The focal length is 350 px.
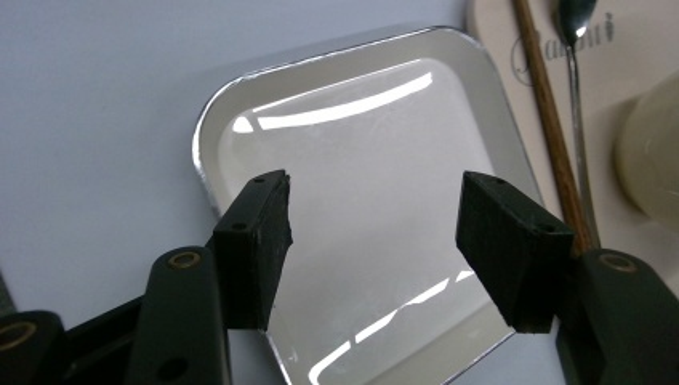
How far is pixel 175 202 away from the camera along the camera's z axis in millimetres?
138

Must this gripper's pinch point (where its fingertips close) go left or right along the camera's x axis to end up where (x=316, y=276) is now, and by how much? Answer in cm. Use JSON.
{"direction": "left", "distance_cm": 2.0}

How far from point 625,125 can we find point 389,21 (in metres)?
0.167

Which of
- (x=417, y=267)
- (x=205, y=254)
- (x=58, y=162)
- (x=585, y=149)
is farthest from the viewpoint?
(x=585, y=149)

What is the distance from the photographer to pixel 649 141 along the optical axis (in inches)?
7.69

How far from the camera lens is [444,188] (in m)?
0.180

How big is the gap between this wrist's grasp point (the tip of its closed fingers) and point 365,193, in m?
0.054

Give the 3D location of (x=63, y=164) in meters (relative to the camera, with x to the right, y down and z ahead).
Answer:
(-0.102, -0.010, 0.127)

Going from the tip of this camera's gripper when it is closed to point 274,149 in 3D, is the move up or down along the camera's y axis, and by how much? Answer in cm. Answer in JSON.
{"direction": "up", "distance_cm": 2.1}

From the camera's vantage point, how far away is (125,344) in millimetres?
64

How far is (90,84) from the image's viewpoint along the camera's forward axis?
5.16 inches

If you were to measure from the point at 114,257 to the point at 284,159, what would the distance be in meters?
0.076

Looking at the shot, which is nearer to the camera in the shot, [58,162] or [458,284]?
[58,162]

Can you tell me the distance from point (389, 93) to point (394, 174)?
0.132 feet

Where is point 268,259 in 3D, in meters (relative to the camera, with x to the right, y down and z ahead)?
(-0.017, 0.016, 0.084)

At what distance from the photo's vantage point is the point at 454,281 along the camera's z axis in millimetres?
177

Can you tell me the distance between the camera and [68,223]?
126 mm

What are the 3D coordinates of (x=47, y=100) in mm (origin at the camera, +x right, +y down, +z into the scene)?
(-107, -34, 126)

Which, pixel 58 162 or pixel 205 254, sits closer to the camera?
pixel 205 254

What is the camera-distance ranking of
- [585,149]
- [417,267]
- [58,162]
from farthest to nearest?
1. [585,149]
2. [417,267]
3. [58,162]

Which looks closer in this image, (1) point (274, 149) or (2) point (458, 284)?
(1) point (274, 149)

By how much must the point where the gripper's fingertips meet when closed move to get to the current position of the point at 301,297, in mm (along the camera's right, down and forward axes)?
(-26, 44, 40)

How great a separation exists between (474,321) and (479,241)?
10.6 centimetres

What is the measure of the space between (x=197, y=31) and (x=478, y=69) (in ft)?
0.467

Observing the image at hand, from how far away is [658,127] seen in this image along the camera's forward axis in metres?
0.190

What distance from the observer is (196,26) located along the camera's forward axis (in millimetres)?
145

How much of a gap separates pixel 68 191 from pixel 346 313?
4.74 inches
